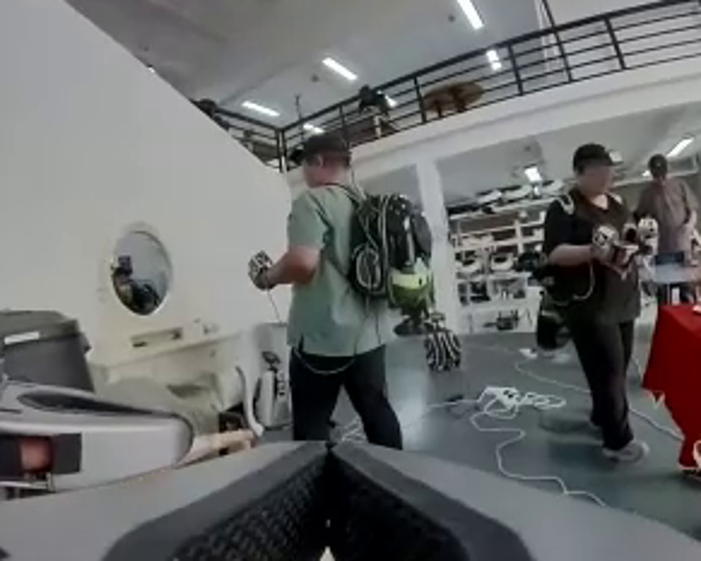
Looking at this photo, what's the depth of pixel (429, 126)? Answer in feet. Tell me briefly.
Looks like 14.1 feet.
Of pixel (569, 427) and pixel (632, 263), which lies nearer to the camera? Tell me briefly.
It's pixel (632, 263).
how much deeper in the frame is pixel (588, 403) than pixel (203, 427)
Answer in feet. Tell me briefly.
Just about 2.6 feet.
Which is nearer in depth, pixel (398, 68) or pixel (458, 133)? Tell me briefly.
Pixel (458, 133) is closer.
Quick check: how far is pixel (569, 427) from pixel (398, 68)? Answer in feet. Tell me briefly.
Straight line: 24.5 feet.
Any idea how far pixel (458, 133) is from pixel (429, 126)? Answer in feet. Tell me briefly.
Roughly 1.3 feet.
